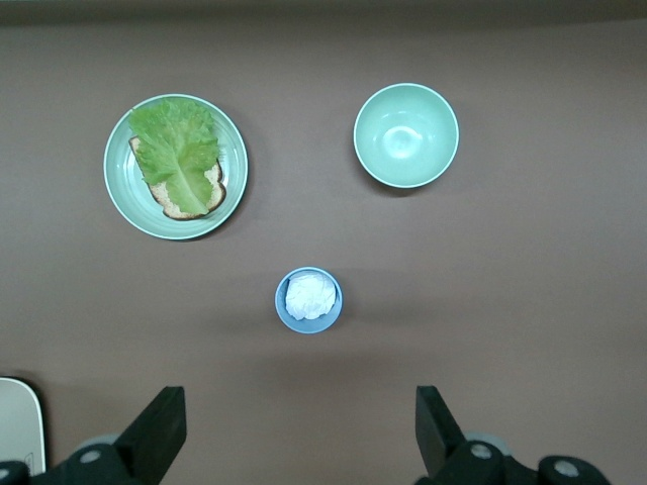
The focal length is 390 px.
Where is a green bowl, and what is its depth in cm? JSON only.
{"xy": [405, 133], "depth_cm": 54.2}
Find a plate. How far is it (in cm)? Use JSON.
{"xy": [133, 201], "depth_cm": 54.9}
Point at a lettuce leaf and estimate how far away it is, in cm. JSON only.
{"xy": [178, 151], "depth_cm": 52.5}
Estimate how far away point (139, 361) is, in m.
0.57
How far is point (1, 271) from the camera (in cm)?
56.9
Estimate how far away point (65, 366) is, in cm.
57.3
